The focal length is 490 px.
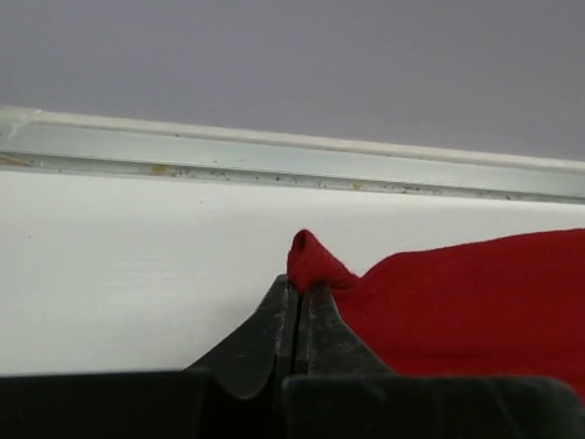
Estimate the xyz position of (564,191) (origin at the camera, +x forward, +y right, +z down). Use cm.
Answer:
(36.8, 21.3, -2.2)

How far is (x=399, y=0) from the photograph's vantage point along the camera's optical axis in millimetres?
231

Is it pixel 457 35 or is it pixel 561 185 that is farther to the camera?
pixel 561 185

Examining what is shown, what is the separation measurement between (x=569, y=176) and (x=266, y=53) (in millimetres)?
265

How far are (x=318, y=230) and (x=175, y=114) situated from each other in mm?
115

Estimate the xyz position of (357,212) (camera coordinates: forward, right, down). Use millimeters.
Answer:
(310, 42, -4)

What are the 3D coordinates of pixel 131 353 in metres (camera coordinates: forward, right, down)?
(0.249, -0.081, 0.068)

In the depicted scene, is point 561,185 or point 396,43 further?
point 561,185

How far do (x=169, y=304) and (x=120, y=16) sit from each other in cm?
14.5

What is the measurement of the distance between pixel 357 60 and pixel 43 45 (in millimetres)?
162

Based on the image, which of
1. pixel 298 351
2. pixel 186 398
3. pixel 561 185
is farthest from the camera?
pixel 561 185

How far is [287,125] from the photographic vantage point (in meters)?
0.324

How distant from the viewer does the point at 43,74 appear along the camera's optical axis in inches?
10.81

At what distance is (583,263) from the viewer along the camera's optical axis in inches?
9.13

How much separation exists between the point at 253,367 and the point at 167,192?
0.221m

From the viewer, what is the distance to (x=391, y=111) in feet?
1.026

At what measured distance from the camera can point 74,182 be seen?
0.280 metres

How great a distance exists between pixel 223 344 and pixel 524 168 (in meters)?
0.340

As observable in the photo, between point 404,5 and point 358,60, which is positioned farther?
point 358,60

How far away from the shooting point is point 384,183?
334 mm

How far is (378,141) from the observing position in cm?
34.4

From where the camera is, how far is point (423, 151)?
352mm

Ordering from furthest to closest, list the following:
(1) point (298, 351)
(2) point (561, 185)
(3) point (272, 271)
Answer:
(2) point (561, 185)
(3) point (272, 271)
(1) point (298, 351)
